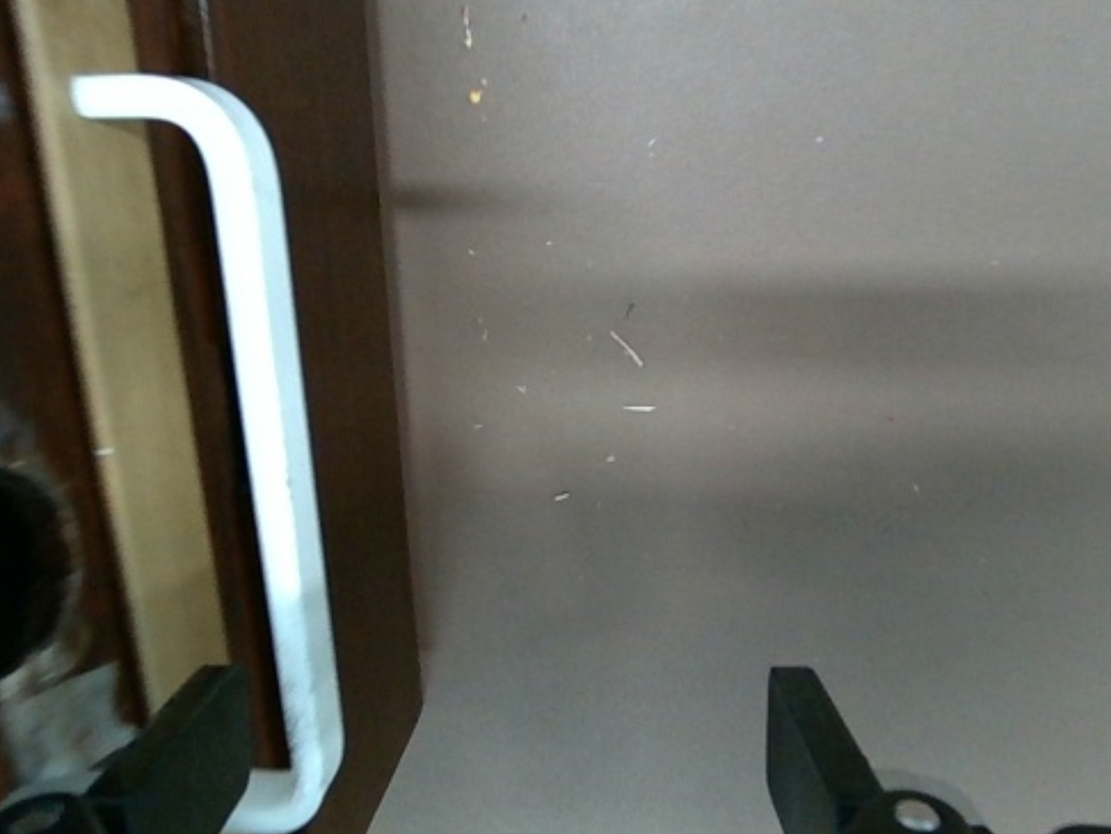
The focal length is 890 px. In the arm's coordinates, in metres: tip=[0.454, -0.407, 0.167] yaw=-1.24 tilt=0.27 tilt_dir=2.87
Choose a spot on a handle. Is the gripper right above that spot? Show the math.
Handle: pixel (259, 437)
Spot straight below the gripper: (603, 385)
Error right in the image ≈ -0.053 m
Error up in the image ≈ 0.040 m (measured parallel to the ground, though from here the point appears below the landing spot)
Image right, in the arm's axes = (cos(yaw), sin(yaw)) = (cos(-1.24), sin(-1.24)) = (0.325, -0.946)
Image up, in the arm's axes = (-sin(yaw), cos(yaw)) = (0.946, 0.325)
Move = error right * image right + error up * image up = -0.053 * (0.325, -0.946) + 0.040 * (0.946, 0.325) = (0.021, 0.063) m
Goal = tip + move = (0.454, -0.407) + (0.021, 0.063) = (0.475, -0.344) m
Distance to move = sqrt(0.021^2 + 0.063^2) = 0.066 m
Lined up (within 0.02 m)? 0.066 >= 0.02, so no
